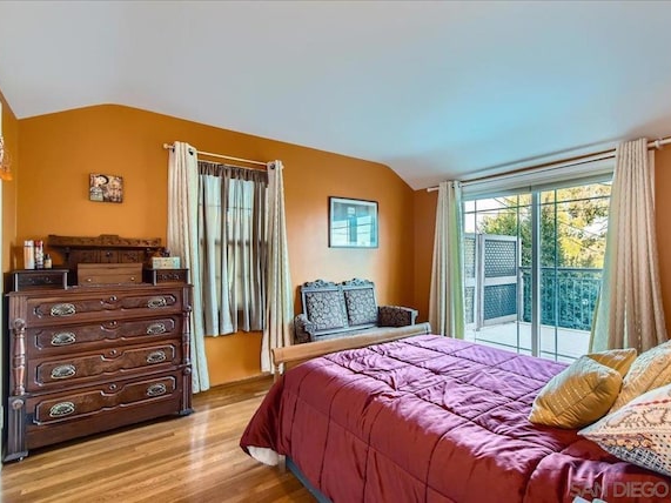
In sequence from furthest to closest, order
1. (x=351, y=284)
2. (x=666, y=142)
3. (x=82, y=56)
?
(x=351, y=284) > (x=666, y=142) > (x=82, y=56)

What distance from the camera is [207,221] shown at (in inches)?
138

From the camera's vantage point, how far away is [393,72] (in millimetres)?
2597

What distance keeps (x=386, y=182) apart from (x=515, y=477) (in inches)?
167

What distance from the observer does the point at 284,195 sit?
409cm

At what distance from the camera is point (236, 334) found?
3766 mm

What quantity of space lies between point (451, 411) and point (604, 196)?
3.10m

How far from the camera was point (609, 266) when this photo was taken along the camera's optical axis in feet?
10.2

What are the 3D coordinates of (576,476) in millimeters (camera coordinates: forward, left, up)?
(1024, -707, -659)

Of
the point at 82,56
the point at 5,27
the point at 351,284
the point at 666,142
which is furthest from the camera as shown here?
the point at 351,284

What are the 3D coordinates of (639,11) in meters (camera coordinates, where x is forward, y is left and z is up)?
(1.87, -1.64, 1.29)

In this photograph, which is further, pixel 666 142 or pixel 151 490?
pixel 666 142

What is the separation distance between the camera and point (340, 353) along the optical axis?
7.83 ft

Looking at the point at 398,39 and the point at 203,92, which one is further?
the point at 203,92

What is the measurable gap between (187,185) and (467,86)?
2.55 m

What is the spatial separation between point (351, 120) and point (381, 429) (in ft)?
9.46

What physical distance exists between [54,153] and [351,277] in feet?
10.4

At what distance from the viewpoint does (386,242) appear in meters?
4.95

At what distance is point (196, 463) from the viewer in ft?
7.55

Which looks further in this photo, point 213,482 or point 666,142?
point 666,142

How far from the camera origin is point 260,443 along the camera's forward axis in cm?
215

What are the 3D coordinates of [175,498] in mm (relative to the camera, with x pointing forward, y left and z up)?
(1967, 871, -1353)

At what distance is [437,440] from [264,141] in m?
3.46
